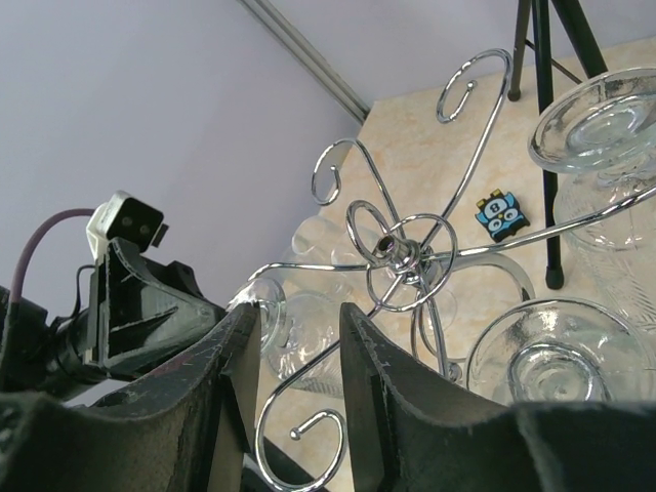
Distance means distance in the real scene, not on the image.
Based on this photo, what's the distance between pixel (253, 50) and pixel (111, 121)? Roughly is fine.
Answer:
Roughly 310 mm.
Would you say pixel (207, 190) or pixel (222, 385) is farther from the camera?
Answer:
Pixel (207, 190) is deeper.
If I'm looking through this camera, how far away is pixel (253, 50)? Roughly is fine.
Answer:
855 mm.
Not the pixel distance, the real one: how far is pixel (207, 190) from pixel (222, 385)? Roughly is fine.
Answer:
Around 780 mm.
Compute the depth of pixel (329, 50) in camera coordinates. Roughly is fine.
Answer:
Around 896 mm.
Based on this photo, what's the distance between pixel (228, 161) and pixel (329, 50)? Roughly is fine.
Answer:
The distance is about 307 mm.
